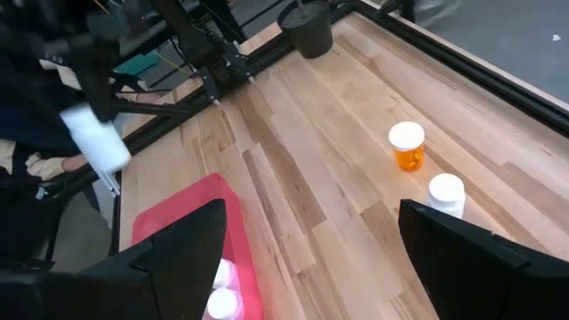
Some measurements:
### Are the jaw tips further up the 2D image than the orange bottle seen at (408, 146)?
No.

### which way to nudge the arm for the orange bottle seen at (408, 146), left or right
Right.

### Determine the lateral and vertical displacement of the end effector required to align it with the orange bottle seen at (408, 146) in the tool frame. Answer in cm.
Right: 14.5 cm and down: 6.0 cm.

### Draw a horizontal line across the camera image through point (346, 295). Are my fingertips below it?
No.

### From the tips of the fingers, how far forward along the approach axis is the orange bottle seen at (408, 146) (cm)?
26.5 cm.

